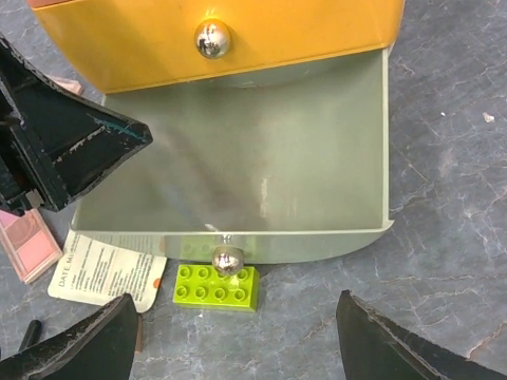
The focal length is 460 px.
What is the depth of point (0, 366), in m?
0.089
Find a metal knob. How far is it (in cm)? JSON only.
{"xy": [213, 33], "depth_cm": 27.6}
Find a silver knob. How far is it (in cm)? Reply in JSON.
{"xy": [228, 254], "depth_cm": 31.6}
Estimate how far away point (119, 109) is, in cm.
36.1
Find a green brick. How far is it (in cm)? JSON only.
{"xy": [207, 289], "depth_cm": 35.4}
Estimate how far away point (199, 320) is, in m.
0.369
